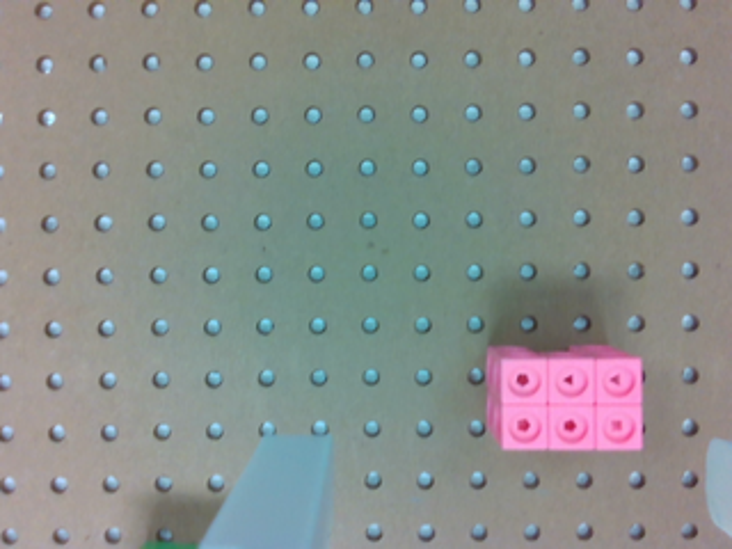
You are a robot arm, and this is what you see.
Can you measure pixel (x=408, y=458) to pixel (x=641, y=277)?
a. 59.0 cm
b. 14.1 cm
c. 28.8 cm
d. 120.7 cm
b. 14.1 cm
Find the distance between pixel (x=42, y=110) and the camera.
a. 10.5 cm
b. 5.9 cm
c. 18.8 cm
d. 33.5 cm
d. 33.5 cm
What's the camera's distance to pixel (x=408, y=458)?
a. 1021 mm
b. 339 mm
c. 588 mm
b. 339 mm
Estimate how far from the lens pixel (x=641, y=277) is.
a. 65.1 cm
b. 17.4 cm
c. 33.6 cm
c. 33.6 cm
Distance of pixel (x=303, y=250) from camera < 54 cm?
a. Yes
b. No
a. Yes
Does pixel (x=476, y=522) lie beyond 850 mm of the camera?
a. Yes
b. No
b. No
